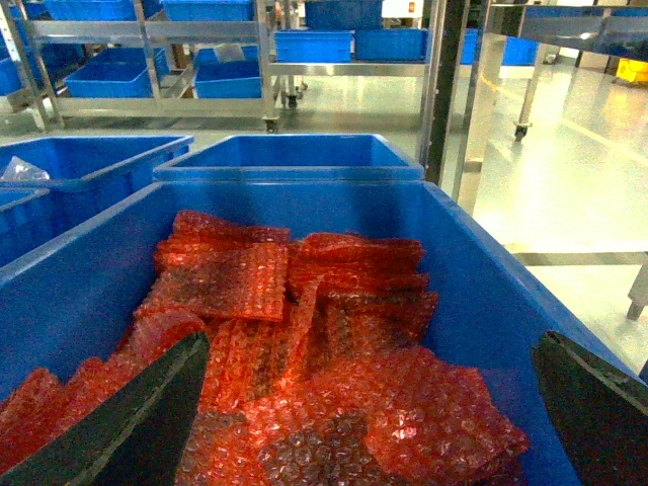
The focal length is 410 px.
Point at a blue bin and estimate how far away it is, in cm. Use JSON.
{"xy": [97, 181], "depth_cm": 54.3}
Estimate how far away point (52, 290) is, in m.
0.29
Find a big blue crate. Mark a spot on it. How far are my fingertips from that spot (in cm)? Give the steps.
Where the fingertips would meet: pixel (366, 343), depth ≈ 10.1 cm
Big blue crate: pixel (244, 157), depth ≈ 93.8 cm
Ahead = object depth - fingertip depth = 93.8 - 10.1 = 83.7 cm
Right of the fingertips ≈ -20.7 cm
Down from the fingertips ≈ -24.0 cm
Total distance = √(ahead² + right² + down²) = √(83.7² + (-20.7)² + (-24.0)²) = 89.5 cm
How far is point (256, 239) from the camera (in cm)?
47.6
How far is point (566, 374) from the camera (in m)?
0.09
